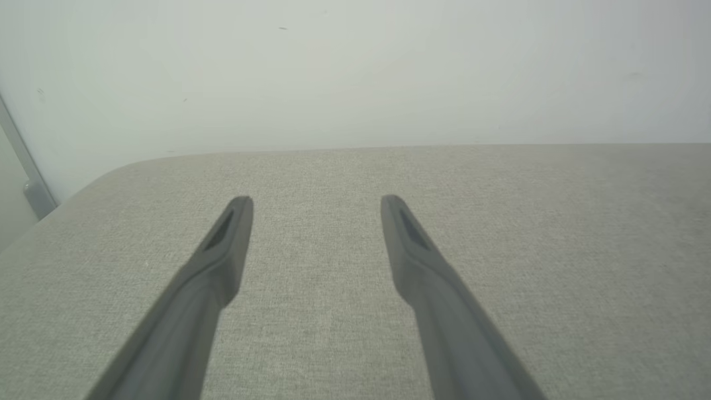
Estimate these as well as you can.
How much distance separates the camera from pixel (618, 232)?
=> Estimated at 0.307 metres.
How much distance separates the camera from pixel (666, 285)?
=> Estimated at 0.257 metres.
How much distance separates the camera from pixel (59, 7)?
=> Estimated at 0.506 metres.
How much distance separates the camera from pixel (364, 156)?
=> Estimated at 0.467 metres.
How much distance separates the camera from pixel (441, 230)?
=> Estimated at 0.311 metres.
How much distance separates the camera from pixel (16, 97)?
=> Estimated at 0.593 metres.
